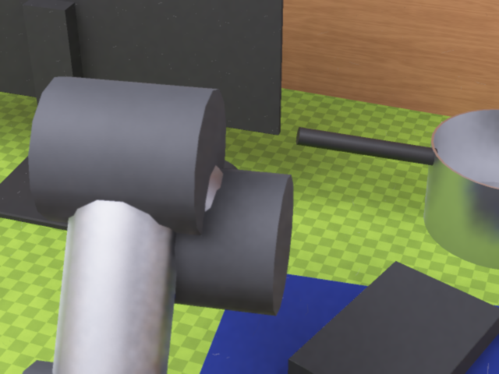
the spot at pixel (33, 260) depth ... 109.0 cm.
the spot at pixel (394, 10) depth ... 133.3 cm.
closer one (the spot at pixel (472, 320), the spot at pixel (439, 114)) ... The spot at pixel (472, 320).
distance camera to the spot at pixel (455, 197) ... 105.7 cm.
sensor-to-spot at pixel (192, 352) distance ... 95.7 cm.
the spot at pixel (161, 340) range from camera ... 60.7 cm.
